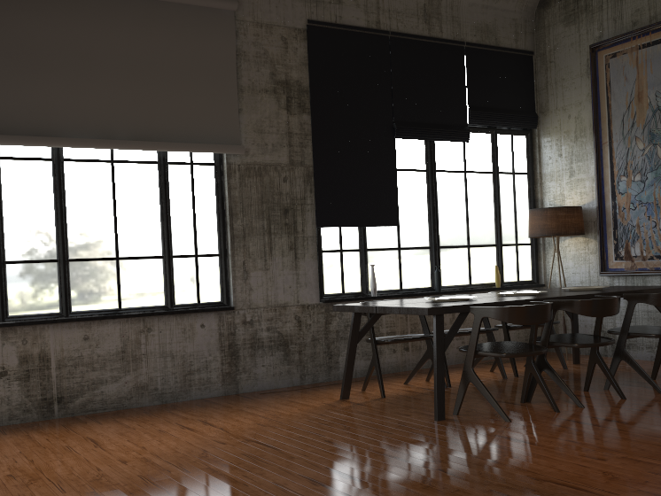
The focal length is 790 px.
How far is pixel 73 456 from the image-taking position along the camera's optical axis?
6.15 meters

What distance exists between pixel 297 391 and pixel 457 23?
18.1ft

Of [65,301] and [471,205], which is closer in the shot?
[65,301]

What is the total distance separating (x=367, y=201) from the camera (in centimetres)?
998

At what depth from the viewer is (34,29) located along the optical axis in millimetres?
7955

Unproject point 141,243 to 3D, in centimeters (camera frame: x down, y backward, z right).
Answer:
(-5, -855, -205)

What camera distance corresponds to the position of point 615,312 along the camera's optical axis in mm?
7294

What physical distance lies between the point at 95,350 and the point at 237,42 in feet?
12.5

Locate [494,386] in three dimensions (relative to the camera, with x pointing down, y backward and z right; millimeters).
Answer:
(1523, -8547, 1805)

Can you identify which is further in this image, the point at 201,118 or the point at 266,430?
the point at 201,118

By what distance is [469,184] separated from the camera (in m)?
11.0

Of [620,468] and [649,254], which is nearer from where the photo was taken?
[620,468]

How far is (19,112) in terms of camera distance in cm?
785

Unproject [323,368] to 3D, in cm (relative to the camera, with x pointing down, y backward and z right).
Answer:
(147, -952, -8)

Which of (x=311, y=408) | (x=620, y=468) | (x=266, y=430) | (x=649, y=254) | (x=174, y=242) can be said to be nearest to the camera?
(x=620, y=468)

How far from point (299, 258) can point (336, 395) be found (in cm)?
181

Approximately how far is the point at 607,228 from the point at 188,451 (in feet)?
22.1

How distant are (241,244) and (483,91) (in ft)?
14.2

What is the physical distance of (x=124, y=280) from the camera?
8.44 meters

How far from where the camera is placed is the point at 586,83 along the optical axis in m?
10.8

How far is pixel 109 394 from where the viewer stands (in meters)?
8.18

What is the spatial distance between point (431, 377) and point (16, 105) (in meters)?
5.48

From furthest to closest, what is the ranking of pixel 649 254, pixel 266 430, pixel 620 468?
pixel 649 254 > pixel 266 430 > pixel 620 468
